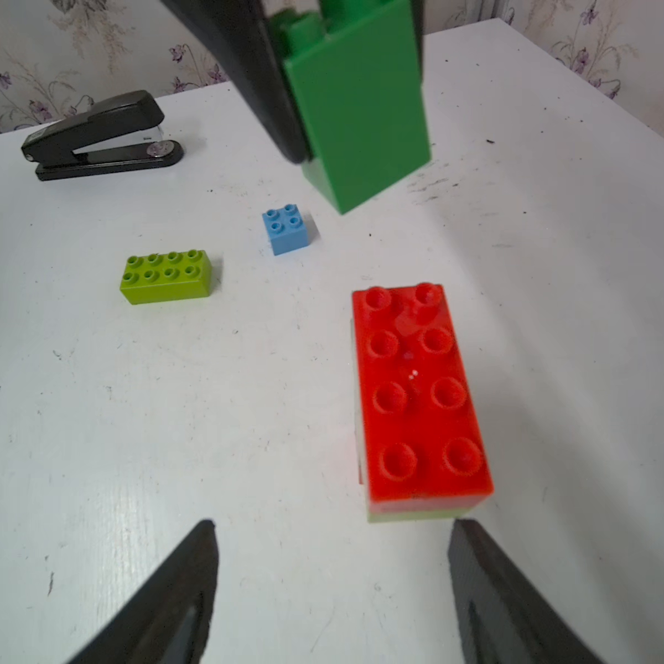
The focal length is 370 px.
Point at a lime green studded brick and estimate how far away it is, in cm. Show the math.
Pixel: (174, 275)
Endpoints: (121, 281), (211, 271)
Apparent size = √((211 − 121)² + (281 − 271)²) = 91 px
Real size ≈ 6.8 cm
Distance = focal length × real size ÷ apparent size = 370 × 6.8 ÷ 91 = 27.6 cm
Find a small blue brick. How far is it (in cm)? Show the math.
Pixel: (284, 224)
Endpoints: (280, 209), (293, 249)
Apparent size = √((293 − 280)² + (249 − 209)²) = 42 px
Real size ≈ 3.6 cm
Distance = focal length × real size ÷ apparent size = 370 × 3.6 ÷ 42 = 31.7 cm
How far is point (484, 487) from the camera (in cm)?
9.5
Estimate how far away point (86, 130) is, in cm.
37.7
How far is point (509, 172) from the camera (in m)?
0.37
